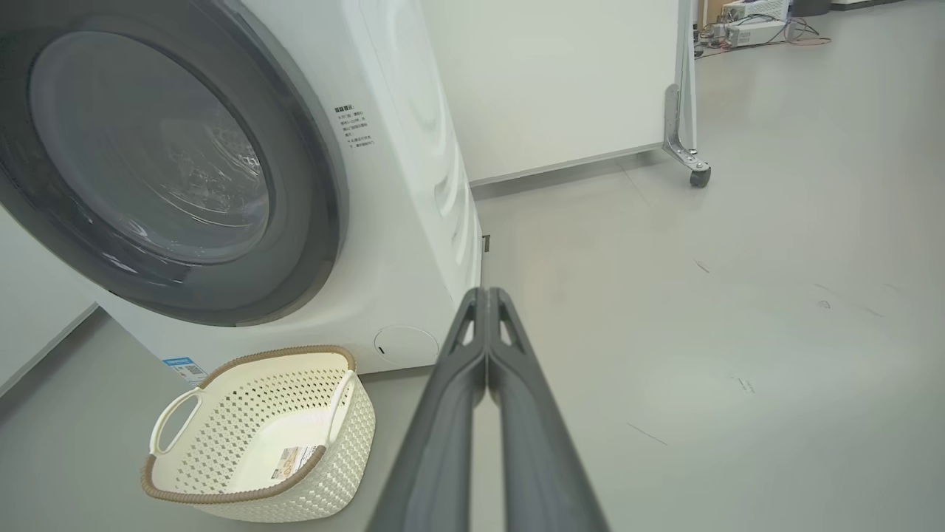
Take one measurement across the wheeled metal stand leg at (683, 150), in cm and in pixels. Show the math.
Actual size: about 25.1 cm
Edges: (665, 101), (697, 186)
Apparent size = sqrt((697 - 665)^2 + (186 - 101)^2) = 91 px
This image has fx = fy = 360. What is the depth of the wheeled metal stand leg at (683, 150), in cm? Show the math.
Distance from the camera = focal length * actual size / apparent size = 360 * 25.1 / 91 = 99.3 cm
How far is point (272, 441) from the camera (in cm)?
63.9
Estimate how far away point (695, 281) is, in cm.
70.8
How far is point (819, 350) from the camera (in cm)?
53.6
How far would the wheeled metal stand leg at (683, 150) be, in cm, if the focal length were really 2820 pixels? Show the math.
Distance from the camera = focal length * actual size / apparent size = 2820 * 25.1 / 91 = 777.8 cm
